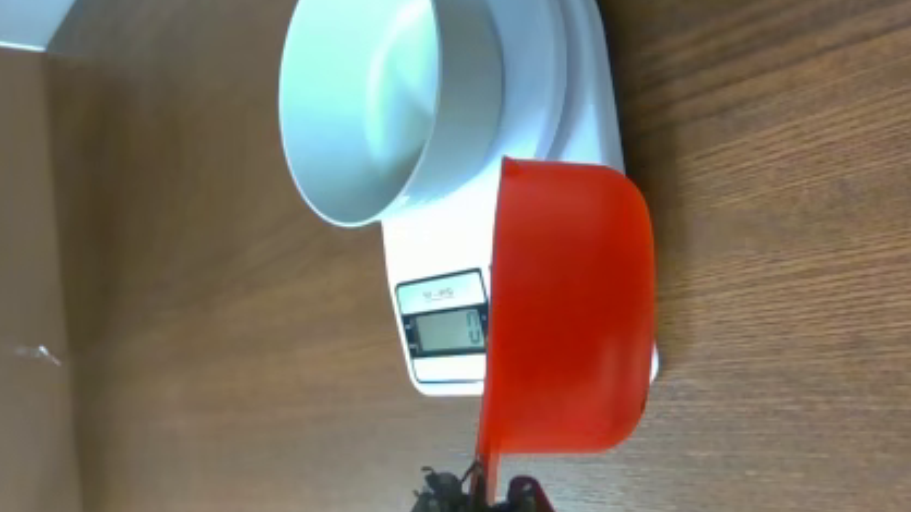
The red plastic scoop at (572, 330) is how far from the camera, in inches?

Maybe 3.8 in.

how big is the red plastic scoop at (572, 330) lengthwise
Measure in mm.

It's about 42 mm long.

